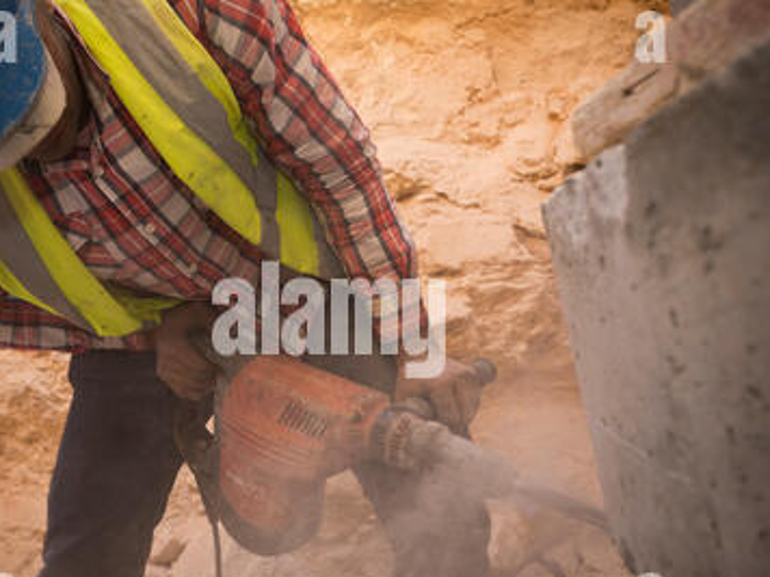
Comparing the orange jackhammer with the dark trousers, the object at greater depth is the dark trousers.
